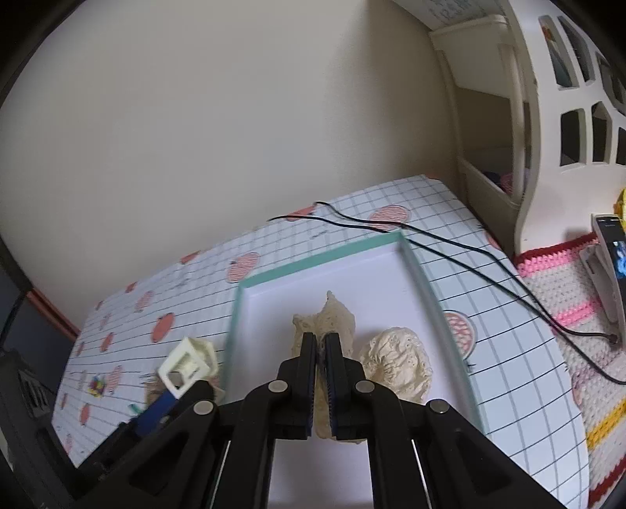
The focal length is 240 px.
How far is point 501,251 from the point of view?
0.771ft

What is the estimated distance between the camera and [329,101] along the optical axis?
355 mm

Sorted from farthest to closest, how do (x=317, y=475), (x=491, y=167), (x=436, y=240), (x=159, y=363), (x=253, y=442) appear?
(x=491, y=167), (x=159, y=363), (x=436, y=240), (x=317, y=475), (x=253, y=442)

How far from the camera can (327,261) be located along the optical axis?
1.018 ft

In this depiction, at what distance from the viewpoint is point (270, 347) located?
0.878 feet

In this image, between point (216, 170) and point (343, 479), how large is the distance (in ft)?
1.779

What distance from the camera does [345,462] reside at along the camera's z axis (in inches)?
6.13

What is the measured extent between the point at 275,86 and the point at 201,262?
0.391 meters

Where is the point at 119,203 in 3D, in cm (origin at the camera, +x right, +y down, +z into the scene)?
(-53.3, -19.7, 46.3)

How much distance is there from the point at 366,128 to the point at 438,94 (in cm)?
17.1

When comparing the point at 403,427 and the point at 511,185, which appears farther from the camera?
the point at 511,185

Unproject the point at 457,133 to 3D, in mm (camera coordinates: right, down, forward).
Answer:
(283, -289, 364)

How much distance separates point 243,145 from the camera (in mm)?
409

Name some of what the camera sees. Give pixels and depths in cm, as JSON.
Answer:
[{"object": "tray", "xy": [420, 276], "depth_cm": 24.3}, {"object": "scrunchie", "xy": [329, 317], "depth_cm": 15.3}]

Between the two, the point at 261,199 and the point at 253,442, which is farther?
the point at 261,199

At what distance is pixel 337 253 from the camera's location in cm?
30.5

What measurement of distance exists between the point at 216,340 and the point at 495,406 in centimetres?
34.0

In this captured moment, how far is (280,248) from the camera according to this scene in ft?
1.323
